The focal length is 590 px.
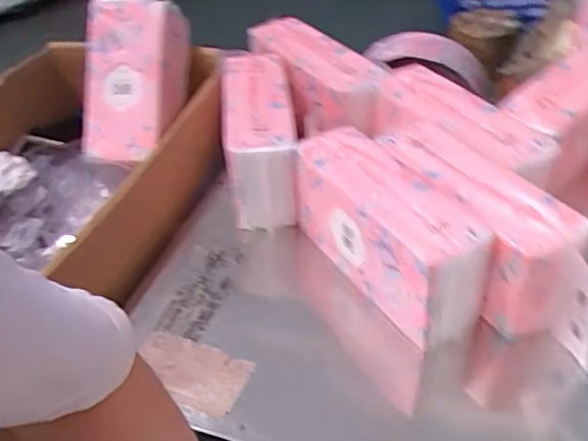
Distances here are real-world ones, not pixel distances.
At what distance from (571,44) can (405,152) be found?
18.55 inches

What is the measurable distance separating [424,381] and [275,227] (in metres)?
0.27

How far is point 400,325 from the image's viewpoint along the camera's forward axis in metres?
0.65

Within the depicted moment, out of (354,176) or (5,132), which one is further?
(5,132)

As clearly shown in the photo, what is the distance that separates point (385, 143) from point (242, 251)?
228 mm

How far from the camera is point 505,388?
0.70 m

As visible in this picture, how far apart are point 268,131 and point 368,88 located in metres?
0.16

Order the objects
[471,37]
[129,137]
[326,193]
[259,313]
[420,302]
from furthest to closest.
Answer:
[471,37]
[129,137]
[259,313]
[326,193]
[420,302]

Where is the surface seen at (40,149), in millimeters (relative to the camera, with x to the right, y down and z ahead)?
(-418, -117, 978)

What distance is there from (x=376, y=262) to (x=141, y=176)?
0.42 meters

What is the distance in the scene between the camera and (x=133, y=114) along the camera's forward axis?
2.836 feet

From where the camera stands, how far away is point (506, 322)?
0.66 meters

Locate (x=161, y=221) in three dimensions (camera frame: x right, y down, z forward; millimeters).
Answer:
(-192, 1, 864)

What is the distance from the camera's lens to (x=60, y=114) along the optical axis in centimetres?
111.6

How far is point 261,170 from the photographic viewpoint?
0.72 m

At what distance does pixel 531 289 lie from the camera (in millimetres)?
597

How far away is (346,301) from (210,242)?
18.5cm

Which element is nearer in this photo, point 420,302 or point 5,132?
point 420,302

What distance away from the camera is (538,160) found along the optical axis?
0.71 meters

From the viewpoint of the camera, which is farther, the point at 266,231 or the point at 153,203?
the point at 153,203

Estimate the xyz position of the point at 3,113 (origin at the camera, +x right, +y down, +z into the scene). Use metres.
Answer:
(-0.552, -0.203, 1.129)

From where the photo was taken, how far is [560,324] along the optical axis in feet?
2.03

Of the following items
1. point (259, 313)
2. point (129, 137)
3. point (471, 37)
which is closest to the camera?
point (259, 313)
